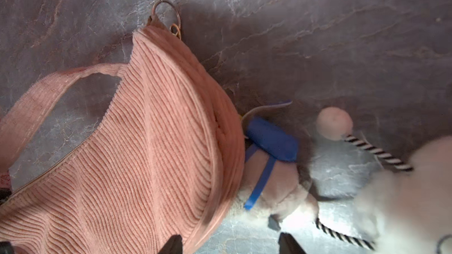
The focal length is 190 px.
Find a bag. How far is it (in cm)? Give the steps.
Pixel: (145, 184)
Edge pixels: (28, 90), (191, 253)
Apparent span = √((191 - 28)² + (253 - 90)²) = 231 px
Physical span ≈ 17.8 cm
Distance = focal length · physical span / apparent span = 190 · 17.8 / 231 = 14.6 cm
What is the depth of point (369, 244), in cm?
12.2
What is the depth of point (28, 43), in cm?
33.6
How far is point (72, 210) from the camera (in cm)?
17.5
